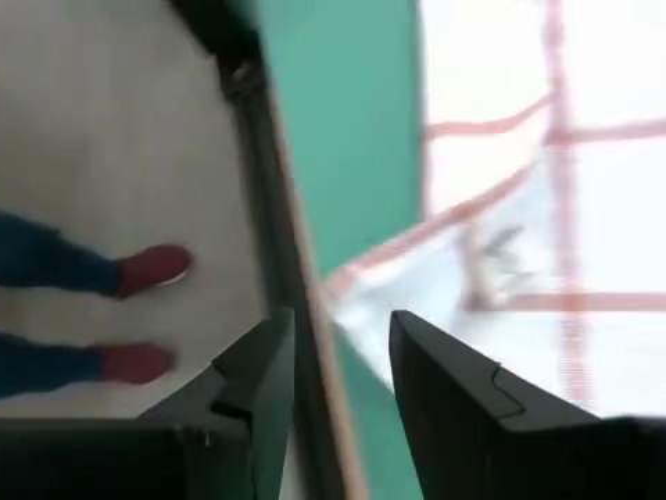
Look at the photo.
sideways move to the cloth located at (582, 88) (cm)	10.0 to the right
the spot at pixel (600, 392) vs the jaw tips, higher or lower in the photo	lower
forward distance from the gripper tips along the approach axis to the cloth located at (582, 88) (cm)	9.2
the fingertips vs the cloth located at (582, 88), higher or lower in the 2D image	lower
